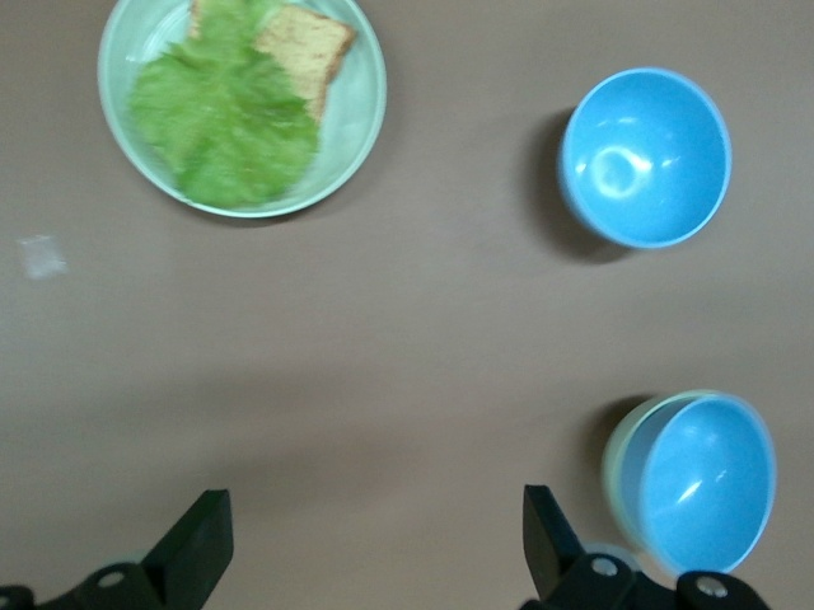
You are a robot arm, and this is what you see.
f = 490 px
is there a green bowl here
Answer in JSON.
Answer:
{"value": true}
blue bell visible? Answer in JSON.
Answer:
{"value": false}
